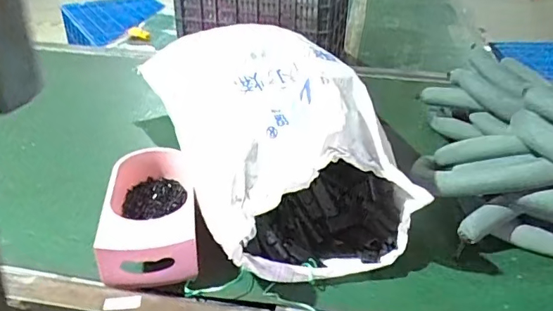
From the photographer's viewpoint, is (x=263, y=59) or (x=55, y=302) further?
(x=263, y=59)

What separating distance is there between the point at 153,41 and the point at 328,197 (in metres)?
1.394

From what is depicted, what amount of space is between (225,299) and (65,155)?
0.630m

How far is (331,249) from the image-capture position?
2.724 ft

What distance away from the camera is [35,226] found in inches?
34.65

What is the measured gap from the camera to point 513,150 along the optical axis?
88.8 cm

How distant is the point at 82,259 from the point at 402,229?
540mm

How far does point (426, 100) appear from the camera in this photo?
1.328m

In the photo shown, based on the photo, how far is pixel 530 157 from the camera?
30.94 inches

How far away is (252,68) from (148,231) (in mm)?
361

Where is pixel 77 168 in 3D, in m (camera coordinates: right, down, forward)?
(-0.447, 0.029, 1.074)

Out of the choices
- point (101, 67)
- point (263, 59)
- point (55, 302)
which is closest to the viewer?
point (55, 302)

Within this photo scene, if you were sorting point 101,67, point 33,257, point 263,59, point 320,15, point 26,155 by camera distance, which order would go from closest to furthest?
point 33,257
point 263,59
point 26,155
point 101,67
point 320,15

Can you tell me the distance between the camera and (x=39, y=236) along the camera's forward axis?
86.0 centimetres

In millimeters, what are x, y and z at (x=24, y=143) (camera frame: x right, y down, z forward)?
(-580, -27, 1106)

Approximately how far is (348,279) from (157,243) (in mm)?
305

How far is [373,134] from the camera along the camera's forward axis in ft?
2.742

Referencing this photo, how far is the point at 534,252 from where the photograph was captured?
83.7cm

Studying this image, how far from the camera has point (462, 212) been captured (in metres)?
0.874

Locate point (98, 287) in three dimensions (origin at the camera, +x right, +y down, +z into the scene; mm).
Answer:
(-272, 202, 733)

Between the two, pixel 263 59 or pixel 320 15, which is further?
pixel 320 15

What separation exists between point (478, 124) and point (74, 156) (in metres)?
0.988

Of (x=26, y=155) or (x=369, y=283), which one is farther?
(x=26, y=155)
